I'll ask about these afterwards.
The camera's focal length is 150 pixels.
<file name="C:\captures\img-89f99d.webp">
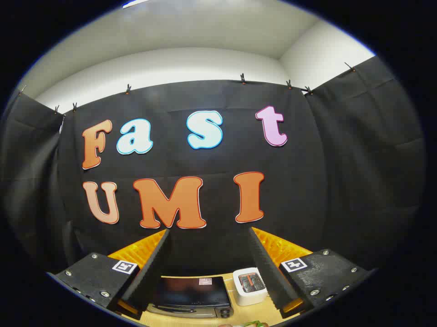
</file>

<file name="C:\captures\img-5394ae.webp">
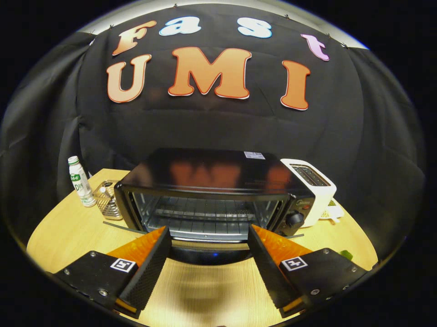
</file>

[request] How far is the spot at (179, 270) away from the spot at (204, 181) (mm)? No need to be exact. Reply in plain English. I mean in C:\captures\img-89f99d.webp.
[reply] The distance is about 588 mm.
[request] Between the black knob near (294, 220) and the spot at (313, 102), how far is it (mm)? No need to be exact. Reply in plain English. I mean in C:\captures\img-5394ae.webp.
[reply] Estimated: 656 mm.
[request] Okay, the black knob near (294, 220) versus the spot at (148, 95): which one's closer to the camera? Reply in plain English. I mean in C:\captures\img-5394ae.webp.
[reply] The black knob near (294, 220) is closer to the camera.
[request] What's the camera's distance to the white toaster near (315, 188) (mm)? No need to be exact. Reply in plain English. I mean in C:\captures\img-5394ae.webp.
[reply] 291 mm, roughly.
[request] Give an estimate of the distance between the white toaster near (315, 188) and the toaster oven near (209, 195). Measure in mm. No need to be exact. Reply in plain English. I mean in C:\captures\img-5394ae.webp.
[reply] roughly 259 mm
